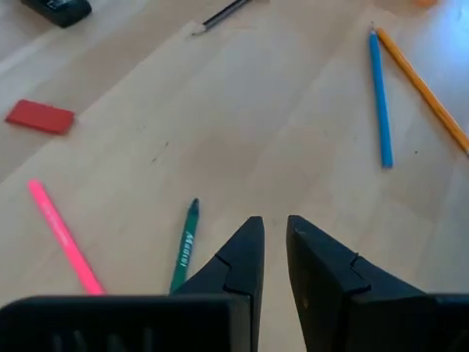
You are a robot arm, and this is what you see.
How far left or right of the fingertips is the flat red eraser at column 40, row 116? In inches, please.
6.6in left
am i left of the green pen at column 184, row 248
no
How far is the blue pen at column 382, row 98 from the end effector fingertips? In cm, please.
about 23.9cm
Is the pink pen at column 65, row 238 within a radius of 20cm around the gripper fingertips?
yes
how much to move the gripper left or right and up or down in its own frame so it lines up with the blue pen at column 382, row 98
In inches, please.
4.7in right, 1.0in up
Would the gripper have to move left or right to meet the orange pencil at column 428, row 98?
right
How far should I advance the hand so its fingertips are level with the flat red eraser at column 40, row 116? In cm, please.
about 15.0cm
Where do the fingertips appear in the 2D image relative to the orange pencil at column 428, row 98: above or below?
below
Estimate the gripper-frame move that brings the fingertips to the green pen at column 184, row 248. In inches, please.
1.9in left, 2.3in down, 3.3in forward
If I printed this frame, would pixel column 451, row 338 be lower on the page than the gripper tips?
yes
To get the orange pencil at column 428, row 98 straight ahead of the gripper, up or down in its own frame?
up
